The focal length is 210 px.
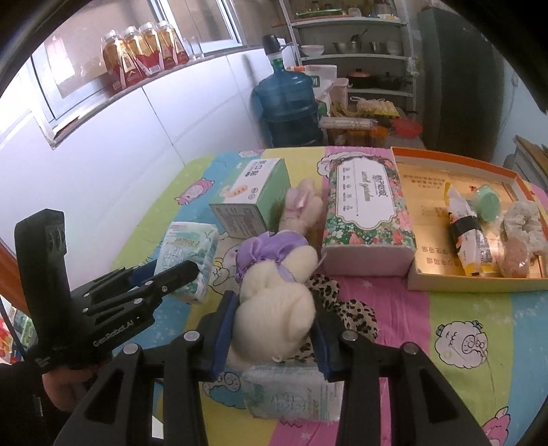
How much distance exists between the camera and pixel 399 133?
875 mm

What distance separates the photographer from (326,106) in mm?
1052

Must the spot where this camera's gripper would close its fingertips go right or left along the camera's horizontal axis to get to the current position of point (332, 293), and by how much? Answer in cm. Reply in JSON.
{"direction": "right", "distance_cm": 5.2}

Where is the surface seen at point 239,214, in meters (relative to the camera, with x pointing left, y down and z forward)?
(0.036, -0.029, 0.235)

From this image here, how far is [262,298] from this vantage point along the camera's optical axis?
10.1cm

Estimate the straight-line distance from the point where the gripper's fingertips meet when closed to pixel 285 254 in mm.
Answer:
29

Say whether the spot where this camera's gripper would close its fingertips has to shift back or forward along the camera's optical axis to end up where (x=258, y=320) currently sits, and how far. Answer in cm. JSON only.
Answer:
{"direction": "back", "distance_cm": 3.6}

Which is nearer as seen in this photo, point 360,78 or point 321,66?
point 321,66

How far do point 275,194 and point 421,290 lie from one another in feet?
0.639

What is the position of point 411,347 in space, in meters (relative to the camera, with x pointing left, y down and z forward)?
(-0.057, 0.043, 0.063)

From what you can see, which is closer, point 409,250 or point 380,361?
point 380,361

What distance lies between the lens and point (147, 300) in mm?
126

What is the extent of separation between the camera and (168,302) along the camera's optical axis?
245mm

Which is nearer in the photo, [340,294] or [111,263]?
[340,294]

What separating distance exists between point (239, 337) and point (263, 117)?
41.40 inches

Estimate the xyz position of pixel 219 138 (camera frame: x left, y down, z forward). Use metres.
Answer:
(0.180, -0.352, 0.653)

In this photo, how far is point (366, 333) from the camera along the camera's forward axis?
5.82 inches

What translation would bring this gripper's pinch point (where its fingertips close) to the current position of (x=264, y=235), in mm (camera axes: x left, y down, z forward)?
(6, -40, 19)

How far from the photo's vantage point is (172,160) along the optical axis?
19.05 inches

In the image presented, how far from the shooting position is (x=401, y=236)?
0.496 feet

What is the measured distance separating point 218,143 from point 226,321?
683 millimetres

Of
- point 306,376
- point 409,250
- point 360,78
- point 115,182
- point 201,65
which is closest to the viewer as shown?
point 306,376

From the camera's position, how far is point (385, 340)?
0.503 feet

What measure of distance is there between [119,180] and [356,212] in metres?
0.449

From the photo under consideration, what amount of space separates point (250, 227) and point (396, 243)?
0.525 ft

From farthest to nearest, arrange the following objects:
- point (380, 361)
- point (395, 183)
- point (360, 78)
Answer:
point (360, 78)
point (395, 183)
point (380, 361)

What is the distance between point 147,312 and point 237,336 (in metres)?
0.068
